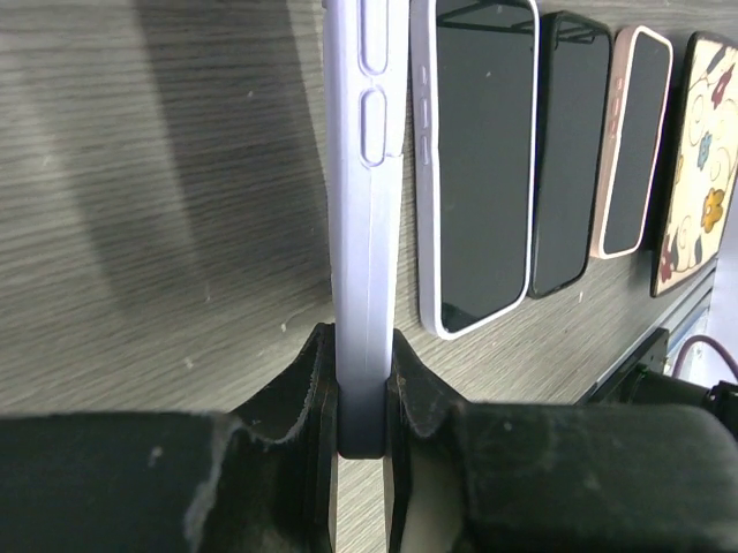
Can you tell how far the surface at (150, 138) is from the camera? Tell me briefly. The surface at (150, 138) sits 12.0 centimetres from the camera.
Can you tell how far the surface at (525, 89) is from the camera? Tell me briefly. The surface at (525, 89) sits 21.1 centimetres from the camera.
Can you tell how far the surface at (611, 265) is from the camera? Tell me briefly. The surface at (611, 265) sits 35.8 centimetres from the camera.
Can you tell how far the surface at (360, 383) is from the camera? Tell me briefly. The surface at (360, 383) sits 9.5 centimetres from the camera.
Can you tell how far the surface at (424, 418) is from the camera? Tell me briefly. The surface at (424, 418) sits 7.3 centimetres from the camera.
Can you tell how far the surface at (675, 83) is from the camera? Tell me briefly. The surface at (675, 83) sits 35.9 centimetres from the camera.
